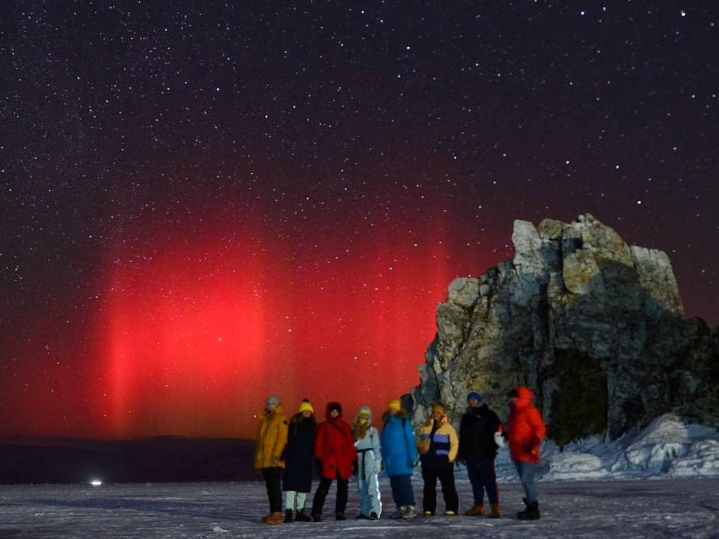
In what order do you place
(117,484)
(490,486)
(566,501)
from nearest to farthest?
(490,486) → (566,501) → (117,484)

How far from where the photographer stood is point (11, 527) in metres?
15.9

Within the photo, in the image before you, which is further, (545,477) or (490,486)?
(545,477)

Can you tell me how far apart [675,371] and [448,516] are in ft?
218

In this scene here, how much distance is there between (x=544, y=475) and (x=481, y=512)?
44.2 metres

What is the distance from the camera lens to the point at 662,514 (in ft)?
50.0

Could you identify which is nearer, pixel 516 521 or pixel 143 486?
pixel 516 521

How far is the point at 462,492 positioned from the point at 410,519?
599 inches

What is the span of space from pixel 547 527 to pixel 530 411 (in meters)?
2.08

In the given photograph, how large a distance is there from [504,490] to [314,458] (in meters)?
18.2

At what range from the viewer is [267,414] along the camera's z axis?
51.2ft

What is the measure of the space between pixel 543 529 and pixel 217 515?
25.7 feet

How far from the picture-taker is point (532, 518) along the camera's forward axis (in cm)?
1476

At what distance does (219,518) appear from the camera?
17214 millimetres

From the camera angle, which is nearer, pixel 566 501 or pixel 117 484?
pixel 566 501

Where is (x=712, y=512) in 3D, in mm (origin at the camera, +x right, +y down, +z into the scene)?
(6423, 4429, 15447)

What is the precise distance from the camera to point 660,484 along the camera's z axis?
32157 mm

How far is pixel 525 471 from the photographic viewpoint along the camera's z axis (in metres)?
14.6

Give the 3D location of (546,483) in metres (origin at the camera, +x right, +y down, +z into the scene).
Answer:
(9.74, 11.14, 44.38)

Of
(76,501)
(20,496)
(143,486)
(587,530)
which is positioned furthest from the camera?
(143,486)

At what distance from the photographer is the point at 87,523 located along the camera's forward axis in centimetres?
1651

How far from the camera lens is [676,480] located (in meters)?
37.5

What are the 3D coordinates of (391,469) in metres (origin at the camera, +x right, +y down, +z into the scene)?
(0.60, 3.80, 16.23)
